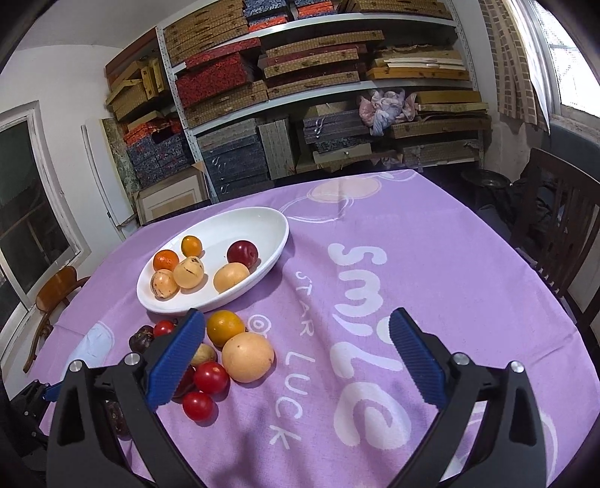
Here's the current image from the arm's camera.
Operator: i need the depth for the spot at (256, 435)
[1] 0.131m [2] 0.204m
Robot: [1] 0.131m
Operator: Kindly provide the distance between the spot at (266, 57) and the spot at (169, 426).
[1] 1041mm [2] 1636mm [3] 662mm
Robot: [2] 1636mm
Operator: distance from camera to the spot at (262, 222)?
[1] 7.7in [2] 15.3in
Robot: [2] 15.3in
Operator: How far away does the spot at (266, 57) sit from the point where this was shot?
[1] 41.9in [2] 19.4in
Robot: [1] 41.9in
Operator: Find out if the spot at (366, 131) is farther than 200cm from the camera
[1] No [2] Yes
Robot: [1] No
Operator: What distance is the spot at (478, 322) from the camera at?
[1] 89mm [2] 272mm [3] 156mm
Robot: [3] 156mm
